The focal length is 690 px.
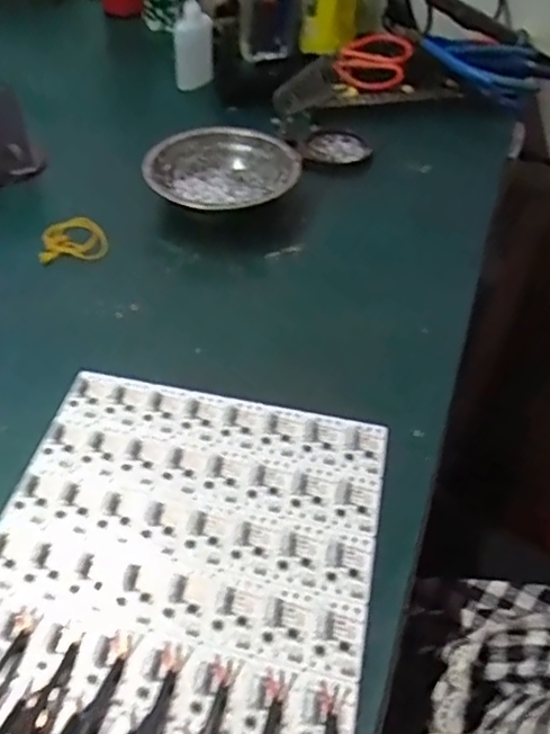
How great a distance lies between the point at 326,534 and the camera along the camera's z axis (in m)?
0.385

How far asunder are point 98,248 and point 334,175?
0.722ft

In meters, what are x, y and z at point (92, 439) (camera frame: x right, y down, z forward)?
(-0.113, 0.045, 0.420)

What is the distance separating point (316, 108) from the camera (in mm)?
665

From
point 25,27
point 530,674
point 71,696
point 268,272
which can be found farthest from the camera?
point 25,27

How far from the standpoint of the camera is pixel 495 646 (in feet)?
1.209

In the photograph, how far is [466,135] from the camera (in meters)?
0.644

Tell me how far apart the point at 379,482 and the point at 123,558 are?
0.152 metres

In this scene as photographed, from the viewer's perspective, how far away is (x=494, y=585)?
1.483 feet

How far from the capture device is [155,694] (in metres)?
0.319

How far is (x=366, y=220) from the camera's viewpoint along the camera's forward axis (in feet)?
1.852

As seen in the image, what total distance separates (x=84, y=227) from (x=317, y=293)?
19.7 centimetres

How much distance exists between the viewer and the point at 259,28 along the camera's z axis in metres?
0.730

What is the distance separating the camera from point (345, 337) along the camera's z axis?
1.671ft

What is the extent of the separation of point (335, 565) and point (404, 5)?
58.2 centimetres

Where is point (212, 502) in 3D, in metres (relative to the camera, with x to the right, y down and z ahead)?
(-0.036, 0.077, 0.394)

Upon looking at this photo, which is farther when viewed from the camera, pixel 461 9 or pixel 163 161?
pixel 461 9

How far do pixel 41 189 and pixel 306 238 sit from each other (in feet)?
0.784

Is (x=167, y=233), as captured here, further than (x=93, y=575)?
Yes

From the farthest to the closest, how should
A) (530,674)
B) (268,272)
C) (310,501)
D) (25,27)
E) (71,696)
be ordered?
(25,27) → (268,272) → (310,501) → (530,674) → (71,696)

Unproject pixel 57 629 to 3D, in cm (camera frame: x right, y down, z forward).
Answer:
(-10.8, 13.1, 33.7)

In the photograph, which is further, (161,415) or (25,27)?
(25,27)

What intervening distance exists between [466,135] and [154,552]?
475 mm
